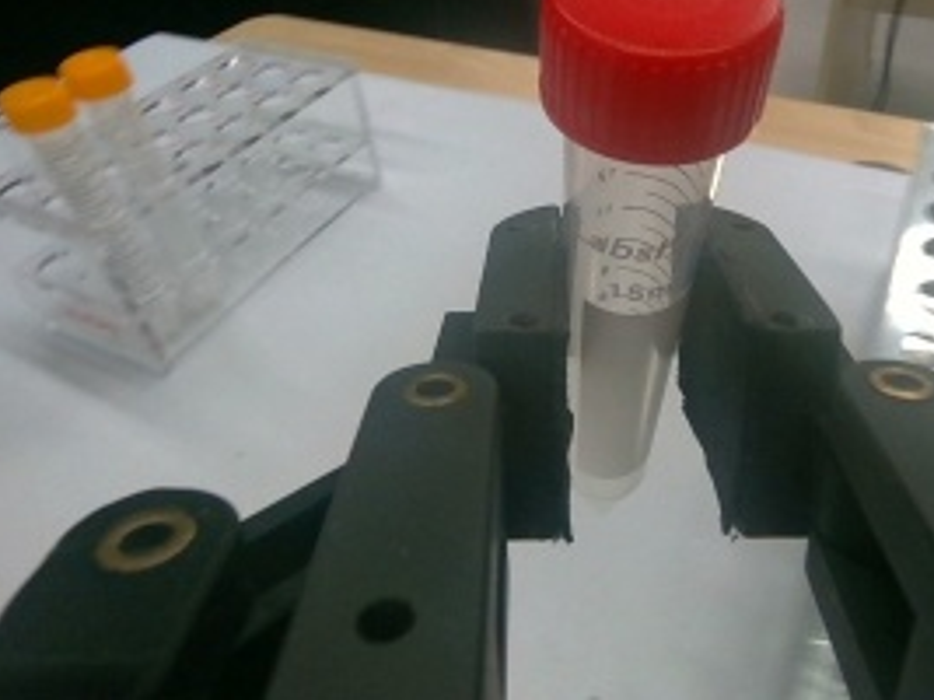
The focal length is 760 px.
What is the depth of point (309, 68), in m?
0.375
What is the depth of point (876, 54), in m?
1.483
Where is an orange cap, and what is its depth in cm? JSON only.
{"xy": [36, 106], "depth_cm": 24.8}
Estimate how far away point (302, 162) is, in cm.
38.3
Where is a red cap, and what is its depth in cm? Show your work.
Location: (659, 15)
Endpoints: (539, 35), (772, 61)
Apparent span = √((772 - 539)² + (61 - 35)²) = 234 px
Real span ≈ 2.0 cm
Depth = focal length × real span / apparent span = 760 × 2.0 / 234 = 6.5 cm
